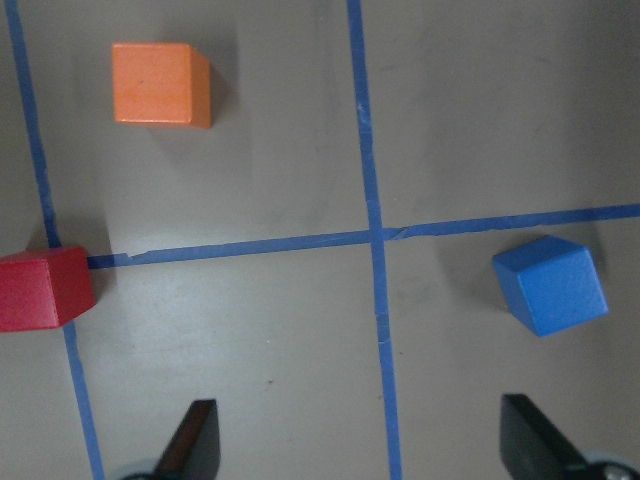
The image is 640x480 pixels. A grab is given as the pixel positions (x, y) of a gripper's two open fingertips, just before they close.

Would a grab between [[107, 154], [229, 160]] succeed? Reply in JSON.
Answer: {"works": false, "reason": "misses"}

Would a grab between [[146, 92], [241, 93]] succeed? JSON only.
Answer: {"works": false, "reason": "finger_hits_object"}

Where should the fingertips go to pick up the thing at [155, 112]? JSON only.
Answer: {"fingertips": [[106, 85], [230, 91]]}

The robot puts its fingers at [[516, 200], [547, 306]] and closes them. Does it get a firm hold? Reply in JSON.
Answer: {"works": false, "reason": "finger_hits_object"}

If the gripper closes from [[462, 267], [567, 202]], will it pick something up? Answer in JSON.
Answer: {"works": false, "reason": "slips"}

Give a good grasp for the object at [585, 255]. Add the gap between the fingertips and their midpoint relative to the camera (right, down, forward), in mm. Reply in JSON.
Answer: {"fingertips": [[494, 319], [591, 244]], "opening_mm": 86, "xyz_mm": [158, 30, 334]}

